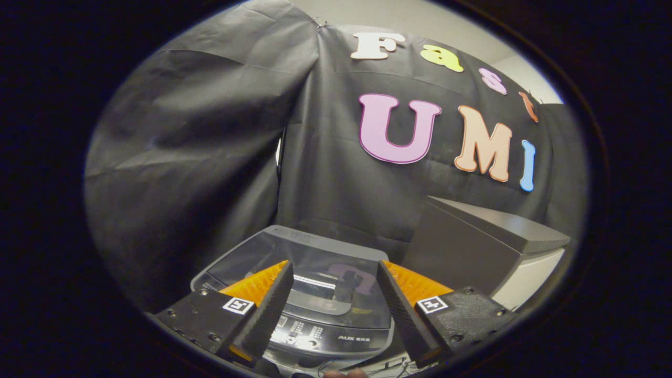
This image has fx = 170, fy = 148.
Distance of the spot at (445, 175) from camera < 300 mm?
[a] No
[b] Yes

a

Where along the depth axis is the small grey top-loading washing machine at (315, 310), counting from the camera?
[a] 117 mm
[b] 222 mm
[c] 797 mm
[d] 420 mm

b

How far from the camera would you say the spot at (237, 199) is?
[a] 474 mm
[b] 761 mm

a

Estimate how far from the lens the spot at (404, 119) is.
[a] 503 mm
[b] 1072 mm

a

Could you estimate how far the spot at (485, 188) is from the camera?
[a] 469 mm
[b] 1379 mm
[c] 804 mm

a

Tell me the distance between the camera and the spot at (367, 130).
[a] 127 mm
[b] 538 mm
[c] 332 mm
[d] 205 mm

b

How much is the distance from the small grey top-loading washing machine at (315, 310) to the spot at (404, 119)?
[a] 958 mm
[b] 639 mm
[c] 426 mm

b

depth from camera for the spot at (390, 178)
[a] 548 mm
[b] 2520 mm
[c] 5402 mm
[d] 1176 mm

a

